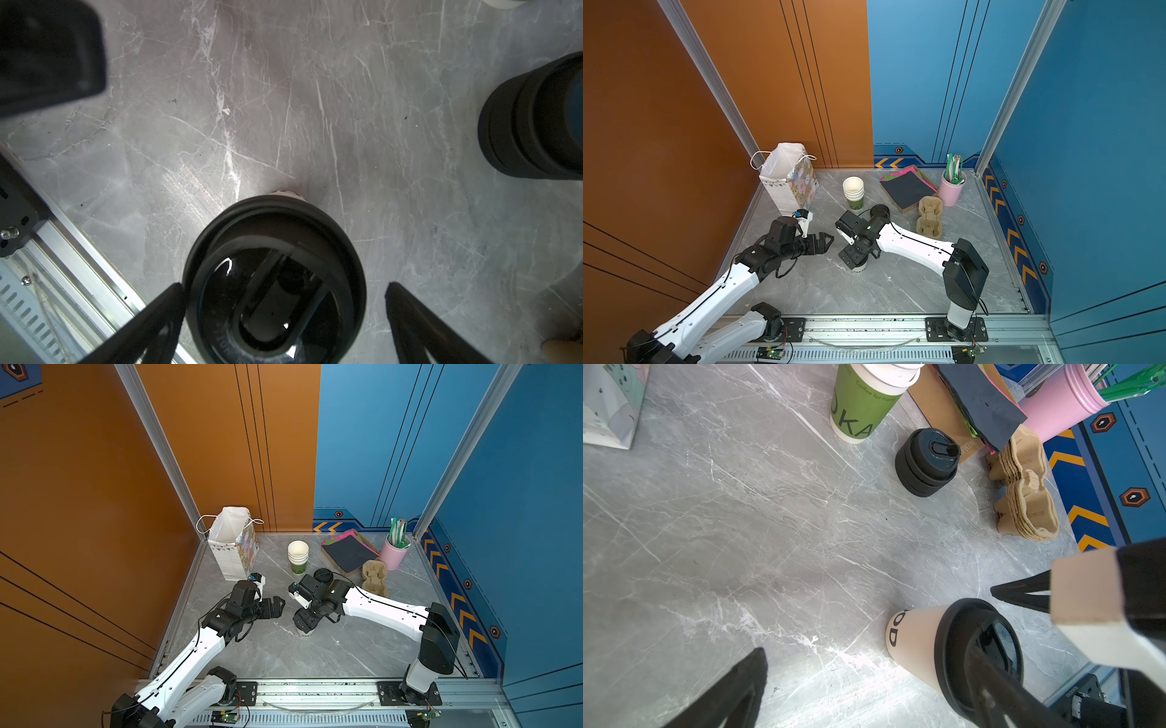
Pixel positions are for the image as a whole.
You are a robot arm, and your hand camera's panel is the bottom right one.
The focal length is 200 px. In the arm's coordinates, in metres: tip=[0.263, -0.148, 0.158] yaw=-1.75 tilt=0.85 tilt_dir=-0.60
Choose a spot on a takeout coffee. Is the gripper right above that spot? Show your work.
Takeout coffee: pixel (914, 641)
Going straight down, the gripper lands at: (807, 630)
Error right in the image ≈ 0.091 m
Error up in the image ≈ -0.009 m
Image right, in the arm's axes = (cos(yaw), sin(yaw)) = (cos(-1.75), sin(-1.75)) = (-0.178, -0.984)
Image up, in the arm's axes = (-sin(yaw), cos(yaw)) = (0.984, -0.178)
Move = error right × image right + error up × image up = 0.091 × (-0.178, -0.984) + (-0.009) × (0.984, -0.178) = (-0.025, -0.088) m
Goal = tip + move = (0.263, -0.148) + (-0.025, -0.088) = (0.238, -0.236) m
Length of the move = √((-0.025)² + (-0.088)²) = 0.091 m
Lined up (within 0.02 m)? 0.091 ≥ 0.02, so no
